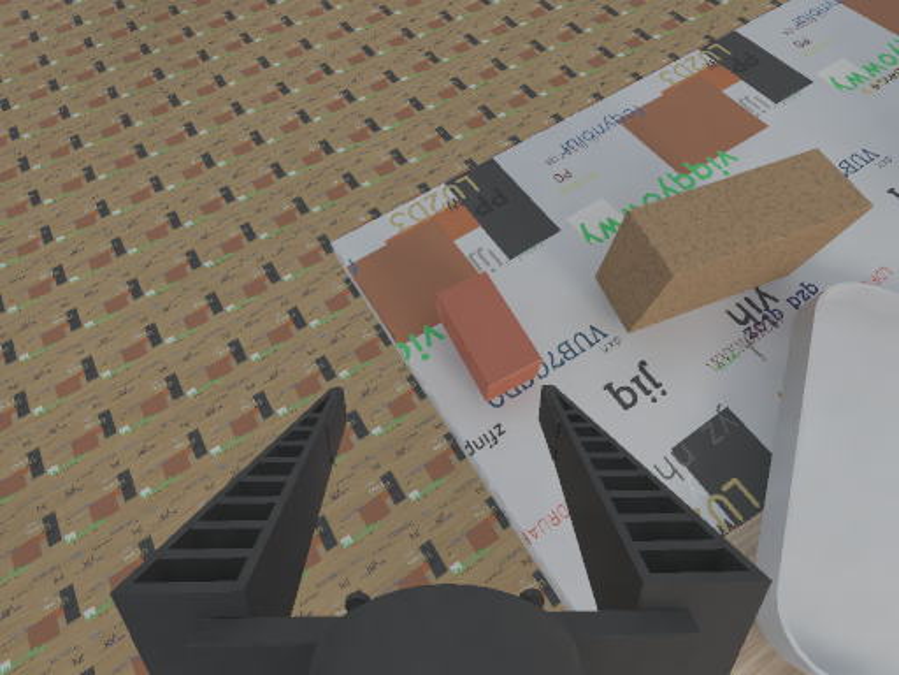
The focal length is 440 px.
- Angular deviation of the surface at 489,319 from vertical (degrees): 90
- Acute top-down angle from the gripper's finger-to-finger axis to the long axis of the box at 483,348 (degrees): 64
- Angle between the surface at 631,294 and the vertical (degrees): 0
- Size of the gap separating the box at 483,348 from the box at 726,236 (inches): 3.0
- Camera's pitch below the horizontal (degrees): 66
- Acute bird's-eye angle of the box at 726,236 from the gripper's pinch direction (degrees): 19
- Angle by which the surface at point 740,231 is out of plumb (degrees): 90
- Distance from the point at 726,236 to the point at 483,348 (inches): 6.3
